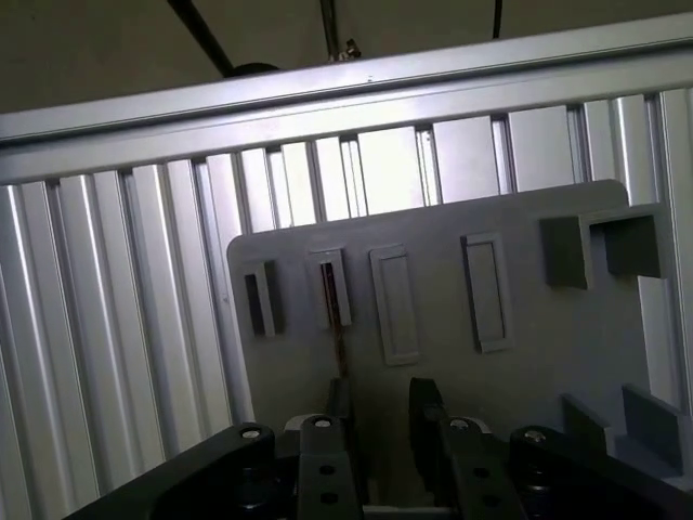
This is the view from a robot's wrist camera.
How far into the scene is the grey holder plate at pixel x=520, y=359, counting from the camera, in inches? A rough figure will do. Number only. 9
Can you tell me whether the point at x=51, y=229 or the point at x=340, y=402 is closer to the camera? point at x=340, y=402
From the camera, how far is the point at x=558, y=267, in inches? A rough figure will do. Number only. 8
